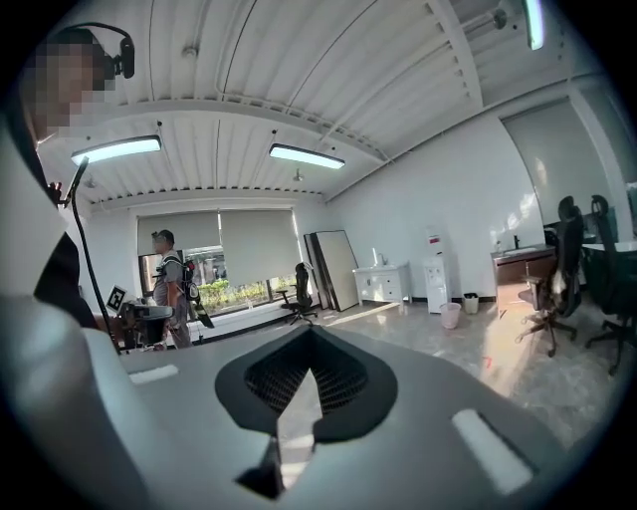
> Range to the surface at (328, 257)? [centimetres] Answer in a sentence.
It's 336 cm away.
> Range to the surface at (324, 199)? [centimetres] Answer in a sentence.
It's 411 cm away.
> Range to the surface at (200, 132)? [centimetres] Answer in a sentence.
It's 129 cm away.
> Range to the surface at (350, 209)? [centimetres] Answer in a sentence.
It's 364 cm away.
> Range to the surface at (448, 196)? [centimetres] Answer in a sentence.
It's 187 cm away.
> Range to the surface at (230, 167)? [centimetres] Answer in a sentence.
It's 215 cm away.
